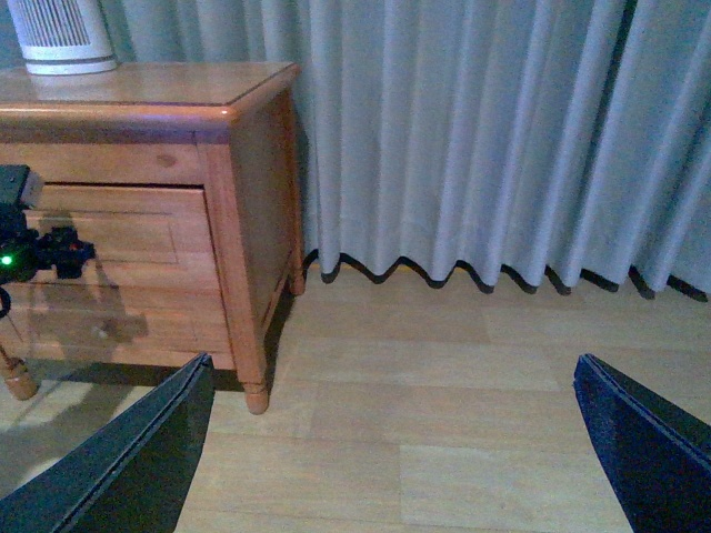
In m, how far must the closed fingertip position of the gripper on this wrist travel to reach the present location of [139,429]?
0.052

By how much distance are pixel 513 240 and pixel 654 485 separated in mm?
1038

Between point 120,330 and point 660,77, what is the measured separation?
41.66 inches

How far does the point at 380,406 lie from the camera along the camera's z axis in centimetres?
77.6

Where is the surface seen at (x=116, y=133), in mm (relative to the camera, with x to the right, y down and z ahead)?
(-279, -161, 510)

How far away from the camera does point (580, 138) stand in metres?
0.884

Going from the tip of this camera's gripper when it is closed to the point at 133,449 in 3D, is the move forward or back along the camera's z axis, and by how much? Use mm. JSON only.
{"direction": "back", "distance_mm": 30}

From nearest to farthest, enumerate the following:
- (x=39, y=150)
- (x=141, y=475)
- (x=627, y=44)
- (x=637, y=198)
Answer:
(x=141, y=475) < (x=39, y=150) < (x=627, y=44) < (x=637, y=198)

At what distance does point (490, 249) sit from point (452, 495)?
570 millimetres

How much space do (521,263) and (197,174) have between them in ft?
2.622

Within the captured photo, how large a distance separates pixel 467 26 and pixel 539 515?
2.643 feet

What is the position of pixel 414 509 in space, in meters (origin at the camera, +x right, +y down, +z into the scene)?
(0.083, 0.333, 0.616)

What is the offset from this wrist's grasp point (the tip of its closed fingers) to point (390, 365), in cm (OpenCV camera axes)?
(6.0, 16.1, 76.3)

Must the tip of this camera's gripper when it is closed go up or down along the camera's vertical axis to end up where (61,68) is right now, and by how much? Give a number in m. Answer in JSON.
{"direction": "up", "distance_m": 0.340}

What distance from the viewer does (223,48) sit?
0.846 meters

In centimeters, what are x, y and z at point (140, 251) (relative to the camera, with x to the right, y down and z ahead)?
(-28.8, -2.7, 58.9)

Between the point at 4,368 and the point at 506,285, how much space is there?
1039 millimetres

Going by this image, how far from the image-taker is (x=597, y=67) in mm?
794

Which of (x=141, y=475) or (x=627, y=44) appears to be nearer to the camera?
(x=141, y=475)

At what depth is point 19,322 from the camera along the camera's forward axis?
665 mm

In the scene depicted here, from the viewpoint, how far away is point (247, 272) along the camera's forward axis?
23.50 inches

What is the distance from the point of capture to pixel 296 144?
93.6 cm

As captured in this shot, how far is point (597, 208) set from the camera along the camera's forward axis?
3.101 feet

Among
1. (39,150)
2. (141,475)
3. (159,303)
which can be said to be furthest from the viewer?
(159,303)

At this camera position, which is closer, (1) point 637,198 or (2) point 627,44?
(2) point 627,44

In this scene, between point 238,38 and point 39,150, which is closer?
point 39,150

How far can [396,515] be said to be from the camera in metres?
0.608
